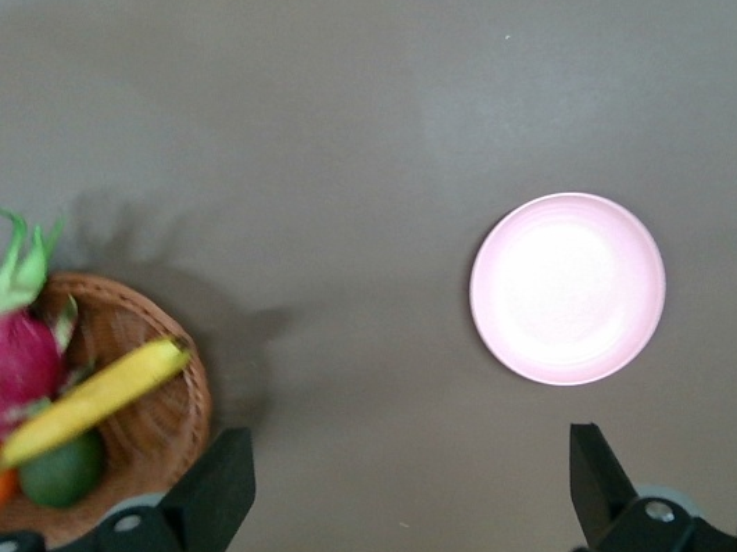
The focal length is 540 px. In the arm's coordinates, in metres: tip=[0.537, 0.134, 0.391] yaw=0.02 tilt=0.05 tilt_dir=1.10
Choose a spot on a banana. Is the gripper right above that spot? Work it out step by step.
Banana: at (146, 368)
Spot straight below the gripper: (424, 271)
Gap right in the picture ≈ -0.232 m
Gap up in the picture ≈ -0.065 m
Picture right, in the arm's axes = (cos(yaw), sin(yaw)) = (cos(0.02), sin(0.02)) = (1.000, 0.020)
Picture up, in the arm's axes = (-sin(yaw), cos(yaw)) = (-0.020, 1.000)
Move = gap right * picture right + gap up * picture up = -0.232 * (1.000, 0.020) + (-0.065) * (-0.020, 1.000) = (-0.231, -0.070) m
Target = tip + move = (0.537, 0.134) + (-0.231, -0.070) = (0.306, 0.064) m
Distance to move = sqrt((-0.231)^2 + (-0.070)^2) = 0.241 m
Lined up (within 0.02 m)? 0.241 >= 0.02, so no
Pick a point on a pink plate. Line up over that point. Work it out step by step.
Pink plate: at (569, 279)
Spot straight below the gripper: (424, 271)
Gap right in the picture ≈ 0.151 m
Gap up in the picture ≈ -0.011 m
Picture right, in the arm's axes = (cos(yaw), sin(yaw)) = (cos(0.02), sin(0.02)) = (1.000, 0.020)
Picture up, in the arm's axes = (-sin(yaw), cos(yaw)) = (-0.020, 1.000)
Move = gap right * picture right + gap up * picture up = 0.151 * (1.000, 0.020) + (-0.011) * (-0.020, 1.000) = (0.151, -0.008) m
Target = tip + move = (0.537, 0.134) + (0.151, -0.008) = (0.688, 0.126) m
Distance to move = sqrt(0.151^2 + (-0.008)^2) = 0.151 m
Lined up already (within 0.02 m)? 0.151 >= 0.02, so no
